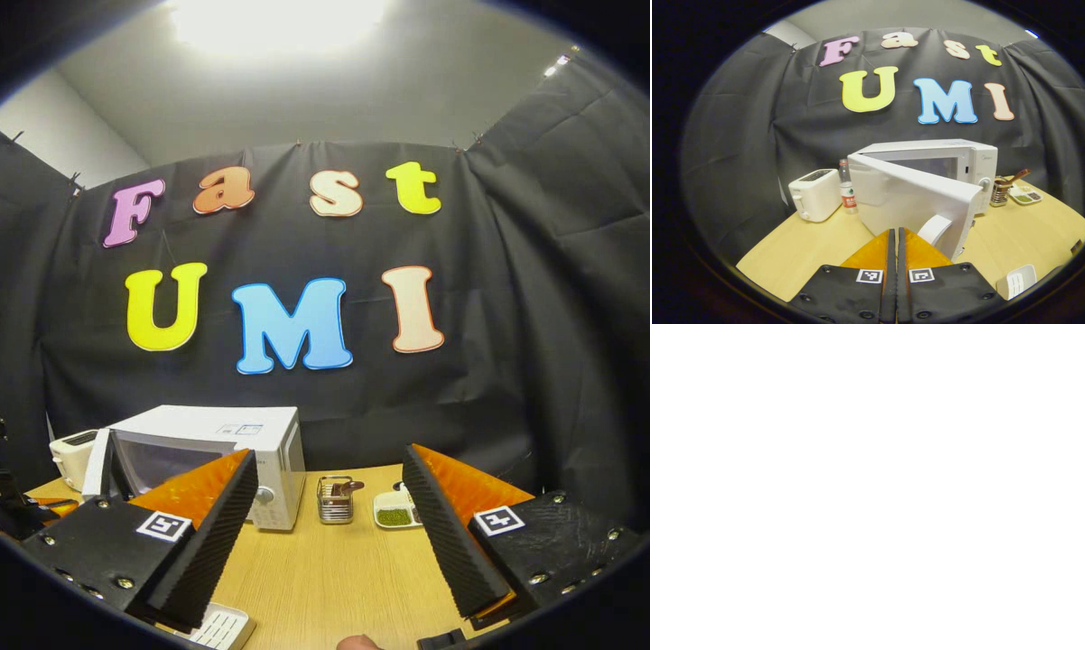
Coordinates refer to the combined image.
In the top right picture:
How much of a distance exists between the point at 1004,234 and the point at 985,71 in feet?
3.561

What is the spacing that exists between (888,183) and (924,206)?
76 mm

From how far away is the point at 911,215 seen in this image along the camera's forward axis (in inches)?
6.85

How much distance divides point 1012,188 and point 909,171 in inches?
26.62

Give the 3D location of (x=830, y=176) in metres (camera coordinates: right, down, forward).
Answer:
(-0.161, 0.067, 0.578)

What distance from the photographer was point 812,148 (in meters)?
0.814

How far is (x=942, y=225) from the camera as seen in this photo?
115 mm

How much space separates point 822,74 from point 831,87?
167 millimetres

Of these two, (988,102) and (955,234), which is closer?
(955,234)

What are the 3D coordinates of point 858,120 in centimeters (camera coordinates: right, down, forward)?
(-6.1, -25.7, 75.1)

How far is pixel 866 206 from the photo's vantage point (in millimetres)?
341

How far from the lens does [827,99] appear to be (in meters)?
0.755

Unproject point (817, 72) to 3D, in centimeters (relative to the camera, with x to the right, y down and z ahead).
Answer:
(-39.0, -68.3, 75.7)

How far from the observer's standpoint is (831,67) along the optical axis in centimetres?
73.6

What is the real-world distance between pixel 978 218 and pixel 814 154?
2.876 ft

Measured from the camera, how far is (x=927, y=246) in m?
0.093

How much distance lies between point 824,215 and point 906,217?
0.420m

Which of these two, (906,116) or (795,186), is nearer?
(795,186)

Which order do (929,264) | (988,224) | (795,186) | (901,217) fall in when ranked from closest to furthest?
(929,264) < (901,217) < (988,224) < (795,186)

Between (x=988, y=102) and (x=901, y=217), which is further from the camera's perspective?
(x=988, y=102)

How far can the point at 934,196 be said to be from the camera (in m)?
0.133

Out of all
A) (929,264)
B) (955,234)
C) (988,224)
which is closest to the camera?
(929,264)

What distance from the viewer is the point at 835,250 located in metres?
0.339
